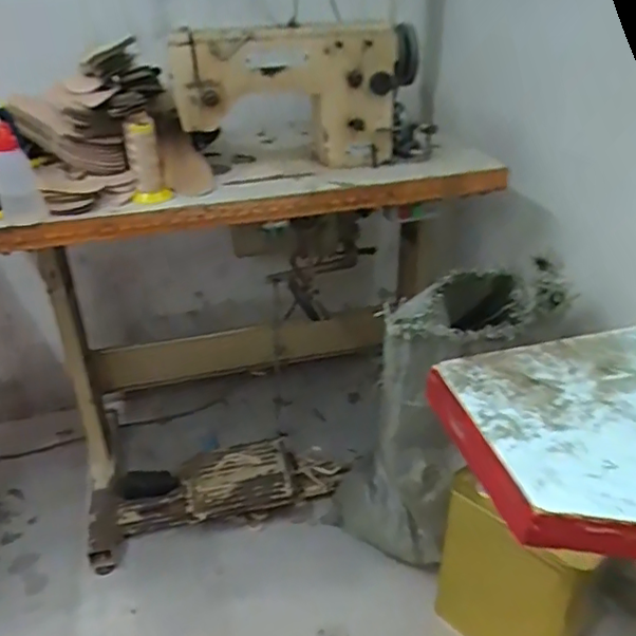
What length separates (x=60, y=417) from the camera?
1568 mm

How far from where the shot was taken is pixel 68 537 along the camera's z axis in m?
1.27

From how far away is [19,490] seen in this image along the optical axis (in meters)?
1.43

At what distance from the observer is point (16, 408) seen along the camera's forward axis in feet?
5.15

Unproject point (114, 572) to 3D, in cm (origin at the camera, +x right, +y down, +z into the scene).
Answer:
(-41.0, 51.2, 121.5)

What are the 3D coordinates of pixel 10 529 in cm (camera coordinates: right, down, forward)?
(-67.8, 46.6, 132.7)

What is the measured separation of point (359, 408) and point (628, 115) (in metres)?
1.08

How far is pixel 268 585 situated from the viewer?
3.840 ft

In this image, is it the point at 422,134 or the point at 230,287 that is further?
the point at 230,287

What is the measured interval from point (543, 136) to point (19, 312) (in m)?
1.37

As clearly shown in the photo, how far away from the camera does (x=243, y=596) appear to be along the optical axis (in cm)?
115.6

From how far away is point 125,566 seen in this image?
1229mm

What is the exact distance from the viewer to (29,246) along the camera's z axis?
862 mm

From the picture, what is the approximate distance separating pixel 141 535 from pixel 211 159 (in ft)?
2.60

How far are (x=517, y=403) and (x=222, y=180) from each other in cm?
70.1

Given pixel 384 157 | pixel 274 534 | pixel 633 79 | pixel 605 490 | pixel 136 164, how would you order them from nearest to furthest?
pixel 605 490
pixel 136 164
pixel 384 157
pixel 274 534
pixel 633 79

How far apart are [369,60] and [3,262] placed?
77.6 cm

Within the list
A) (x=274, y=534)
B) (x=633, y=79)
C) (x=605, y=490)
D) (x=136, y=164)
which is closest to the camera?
(x=605, y=490)

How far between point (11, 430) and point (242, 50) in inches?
45.50

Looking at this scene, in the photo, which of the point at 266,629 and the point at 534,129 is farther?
the point at 534,129

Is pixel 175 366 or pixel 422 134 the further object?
pixel 175 366

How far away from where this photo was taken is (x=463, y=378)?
51.7cm

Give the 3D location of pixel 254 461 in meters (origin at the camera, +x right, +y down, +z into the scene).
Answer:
(-0.146, 0.326, 1.374)
